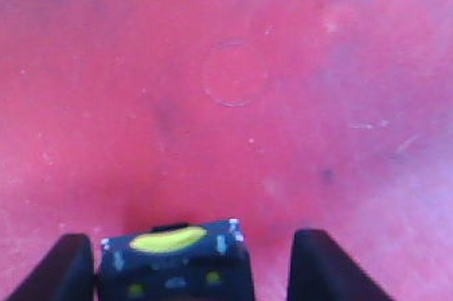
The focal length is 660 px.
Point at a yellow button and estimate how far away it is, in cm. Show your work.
Location: (174, 241)
Endpoints: (132, 247), (205, 235)
Span in the image = sqrt((205 - 132)^2 + (247 - 235)^2) = 74 px
True span ≈ 1.4 cm
Depth = focal length * true span / span in the image = 660 * 1.4 / 74 = 12.5 cm
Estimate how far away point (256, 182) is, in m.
0.167
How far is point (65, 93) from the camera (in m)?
0.165
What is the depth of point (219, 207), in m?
0.167
